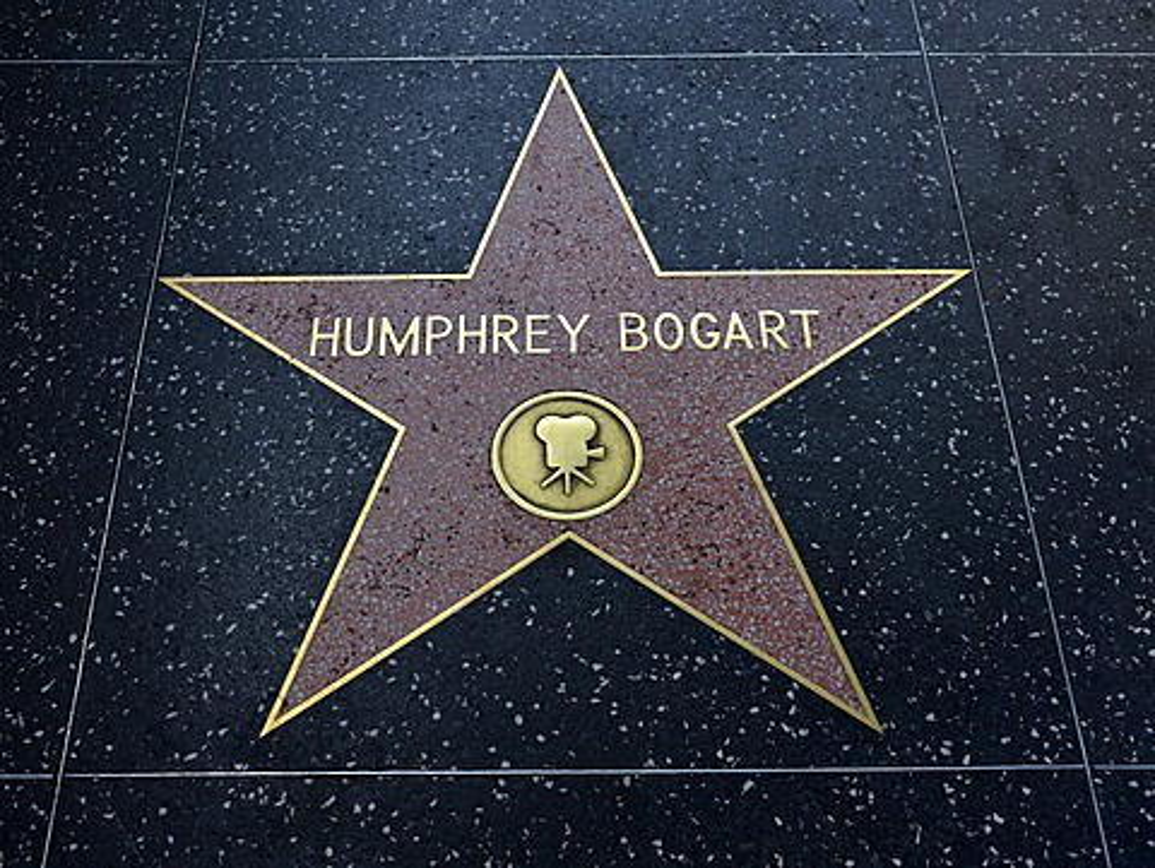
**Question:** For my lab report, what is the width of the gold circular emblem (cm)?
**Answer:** Approx. 16 centimeters

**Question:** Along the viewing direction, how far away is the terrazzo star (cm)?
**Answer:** Approx. 191 centimeters

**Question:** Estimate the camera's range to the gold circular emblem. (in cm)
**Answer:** Approx. 188 centimeters

